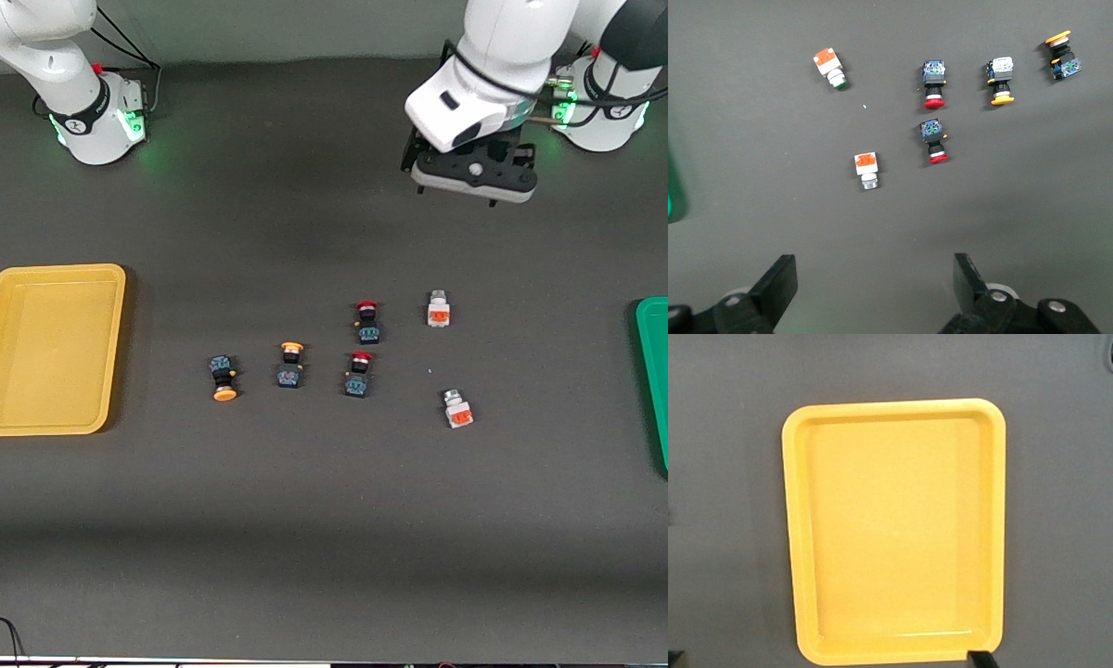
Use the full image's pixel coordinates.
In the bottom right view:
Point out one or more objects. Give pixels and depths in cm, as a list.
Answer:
- yellow tray [895, 410]: 55.8 cm

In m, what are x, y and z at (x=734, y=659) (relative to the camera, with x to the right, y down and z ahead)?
(-0.215, 0.218, 0.631)

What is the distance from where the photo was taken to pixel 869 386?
57.8 cm

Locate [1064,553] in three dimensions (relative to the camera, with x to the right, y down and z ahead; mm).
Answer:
(226, 68, 636)

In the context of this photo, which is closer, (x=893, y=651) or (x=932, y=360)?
(x=932, y=360)

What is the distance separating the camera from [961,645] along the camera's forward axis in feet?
2.063

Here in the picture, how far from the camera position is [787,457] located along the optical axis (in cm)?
55.5

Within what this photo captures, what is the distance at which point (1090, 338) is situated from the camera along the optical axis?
587 millimetres

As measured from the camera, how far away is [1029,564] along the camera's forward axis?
635 millimetres

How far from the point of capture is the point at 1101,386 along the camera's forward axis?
1.965 feet

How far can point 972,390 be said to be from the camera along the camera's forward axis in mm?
588

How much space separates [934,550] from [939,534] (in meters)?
0.022

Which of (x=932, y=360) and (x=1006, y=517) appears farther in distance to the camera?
(x=1006, y=517)

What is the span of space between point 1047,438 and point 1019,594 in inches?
8.15

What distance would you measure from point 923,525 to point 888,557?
0.202 ft

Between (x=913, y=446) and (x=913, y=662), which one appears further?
(x=913, y=662)

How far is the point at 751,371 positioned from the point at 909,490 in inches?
9.67

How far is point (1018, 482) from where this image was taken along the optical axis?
24.16 inches
